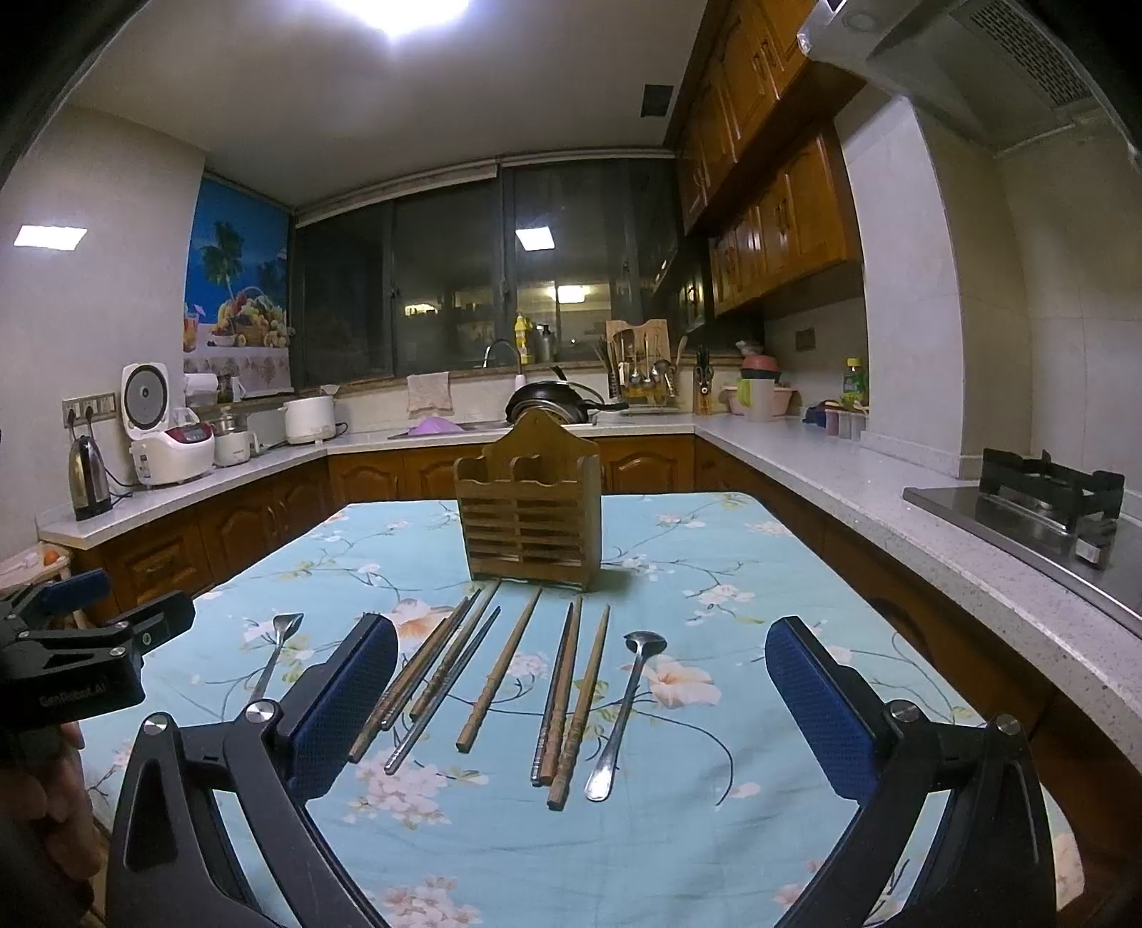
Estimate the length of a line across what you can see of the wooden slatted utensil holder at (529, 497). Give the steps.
True size ≈ 18.8 cm
Edge pixels: (528, 411), (528, 580)
Apparent size = 580 - 411 = 169 px
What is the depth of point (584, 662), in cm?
32.5
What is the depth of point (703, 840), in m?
0.159
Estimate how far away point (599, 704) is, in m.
0.276
